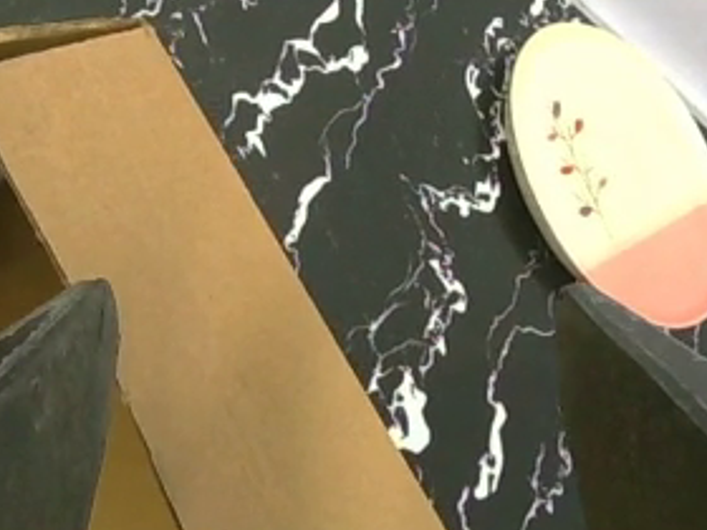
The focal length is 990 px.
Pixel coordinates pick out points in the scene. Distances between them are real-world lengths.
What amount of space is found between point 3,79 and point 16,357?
0.091 m

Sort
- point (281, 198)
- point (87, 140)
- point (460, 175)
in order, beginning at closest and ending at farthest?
point (87, 140) → point (281, 198) → point (460, 175)

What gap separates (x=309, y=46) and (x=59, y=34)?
1.039 feet

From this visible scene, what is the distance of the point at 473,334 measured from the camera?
51.4 cm

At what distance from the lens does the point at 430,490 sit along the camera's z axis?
0.464 metres

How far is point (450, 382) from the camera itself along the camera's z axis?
49.4 cm

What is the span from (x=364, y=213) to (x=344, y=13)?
119mm

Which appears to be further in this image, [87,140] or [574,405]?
[87,140]

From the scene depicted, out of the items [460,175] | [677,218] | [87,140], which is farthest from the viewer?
[677,218]

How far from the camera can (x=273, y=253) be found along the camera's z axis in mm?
222

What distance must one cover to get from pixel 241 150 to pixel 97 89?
26.0cm

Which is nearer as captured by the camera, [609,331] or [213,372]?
[609,331]

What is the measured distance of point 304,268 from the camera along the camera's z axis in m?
0.460

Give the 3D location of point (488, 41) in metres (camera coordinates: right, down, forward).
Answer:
(0.084, -0.139, 0.608)

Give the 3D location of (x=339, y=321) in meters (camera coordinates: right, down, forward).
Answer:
(-0.007, 0.026, 0.463)

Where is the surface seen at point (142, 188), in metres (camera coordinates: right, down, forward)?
(-0.043, -0.016, 0.202)

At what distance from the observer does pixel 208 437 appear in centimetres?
19.3

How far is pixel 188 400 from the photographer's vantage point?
0.193 metres

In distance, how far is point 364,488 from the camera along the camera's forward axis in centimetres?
21.8

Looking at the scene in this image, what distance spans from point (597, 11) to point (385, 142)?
26.6cm

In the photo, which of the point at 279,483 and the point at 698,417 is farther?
the point at 279,483

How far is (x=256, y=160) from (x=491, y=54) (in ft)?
0.681

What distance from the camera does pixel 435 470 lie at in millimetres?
470
